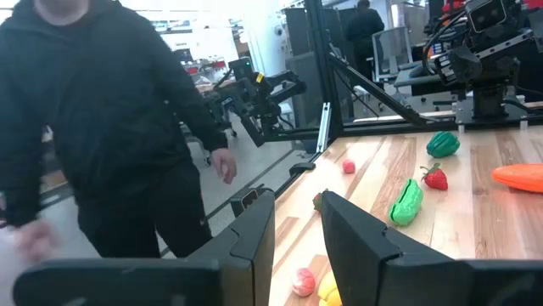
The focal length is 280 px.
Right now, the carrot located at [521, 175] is 427 mm from the gripper tips.
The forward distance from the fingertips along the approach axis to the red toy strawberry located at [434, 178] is 303 mm.
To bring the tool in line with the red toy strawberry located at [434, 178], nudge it right.
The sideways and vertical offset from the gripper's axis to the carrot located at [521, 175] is 332 mm to the right and 103 mm down.
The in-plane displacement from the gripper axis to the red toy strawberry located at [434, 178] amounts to 249 mm to the right and 133 mm down.
